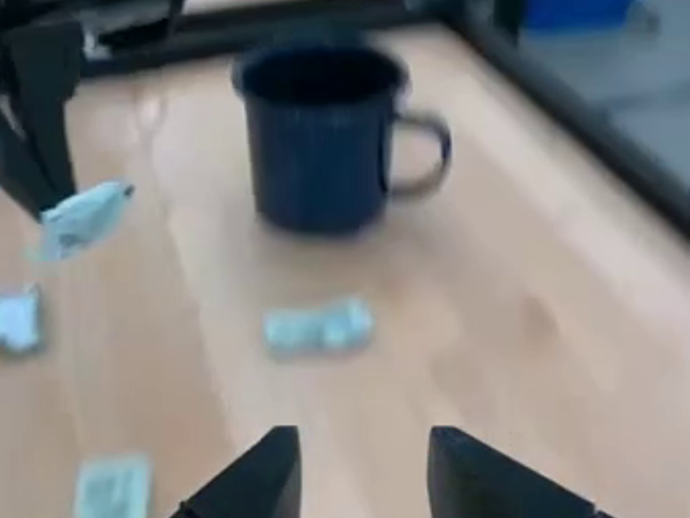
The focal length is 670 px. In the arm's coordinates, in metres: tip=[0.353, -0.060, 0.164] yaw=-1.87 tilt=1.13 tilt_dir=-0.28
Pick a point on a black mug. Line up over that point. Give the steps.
Black mug: pixel (319, 89)
Spot straight below the gripper: below the image
Offset right in the image ≈ -0.002 m
Offset up in the image ≈ 0.348 m
Image right, in the arm's axes = (cos(yaw), sin(yaw)) = (cos(-1.87), sin(-1.87)) = (-0.295, -0.956)
Image up, in the arm's axes = (-sin(yaw), cos(yaw)) = (0.956, -0.295)
Move = offset right × image right + offset up × image up = -0.002 × (-0.295, -0.956) + 0.348 × (0.956, -0.295) = (0.333, -0.101) m
Goal = tip + move = (0.353, -0.060) + (0.333, -0.101) = (0.686, -0.161) m
Distance to move = √(0.333² + (-0.101)²) = 0.348 m
Lined up already (within 0.02 m)? 0.348 ≥ 0.02, so no
